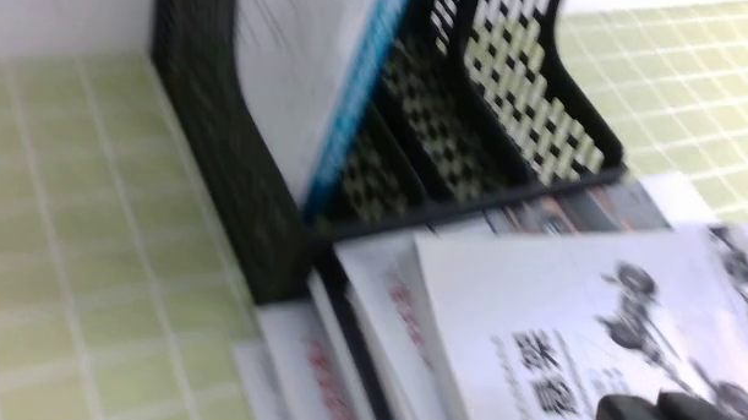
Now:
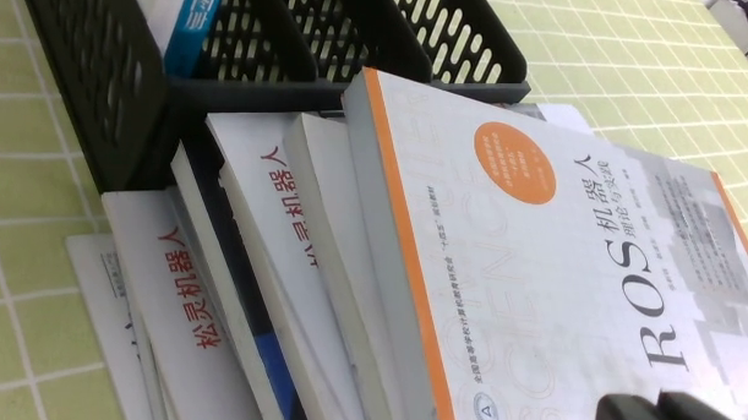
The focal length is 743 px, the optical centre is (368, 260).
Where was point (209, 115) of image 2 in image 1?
[335, 244]
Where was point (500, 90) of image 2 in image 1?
[597, 179]
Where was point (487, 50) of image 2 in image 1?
[587, 136]
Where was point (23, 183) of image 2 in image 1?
[196, 300]
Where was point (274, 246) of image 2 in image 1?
[392, 356]
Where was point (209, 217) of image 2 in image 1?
[339, 329]
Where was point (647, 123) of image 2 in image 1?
out of view
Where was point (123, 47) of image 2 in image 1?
[265, 193]
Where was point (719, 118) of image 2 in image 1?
out of view
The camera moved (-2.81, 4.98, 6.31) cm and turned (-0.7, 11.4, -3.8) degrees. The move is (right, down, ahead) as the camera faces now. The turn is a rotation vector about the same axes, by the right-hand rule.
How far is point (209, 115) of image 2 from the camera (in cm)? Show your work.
Match in image 1: (335, 244)
Lens distortion: small
Corrected for the turn = (335, 244) rotated by (0.7, -11.4, 3.8) degrees = (185, 227)
Shift in y = 227 - 115 = 112 px
Pixels from centre = 227 - 260 = -33 px
Depth = (focal length · move down - pixels from centre · move ahead) / shift = (743 · 4.98 - (-33) · 6.31) / 112 = (3700.14 - (-208.23)) / 112 = 3908.37 / 112 = 34.9 cm
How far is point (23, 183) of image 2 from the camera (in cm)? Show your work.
Match in image 1: (196, 300)
Lens distortion: small
Corrected for the turn = (196, 300) rotated by (0.7, -11.4, 3.8) degrees = (28, 276)
Shift in y = 276 - 183 = 93 px
Pixels from centre = 276 - 260 = 16 px
Depth = (focal length · move down - pixels from centre · move ahead) / shift = (743 · 4.98 - 16 · 6.31) / 93 = (3700.14 - 100.96) / 93 = 3599.18 / 93 = 38.7 cm
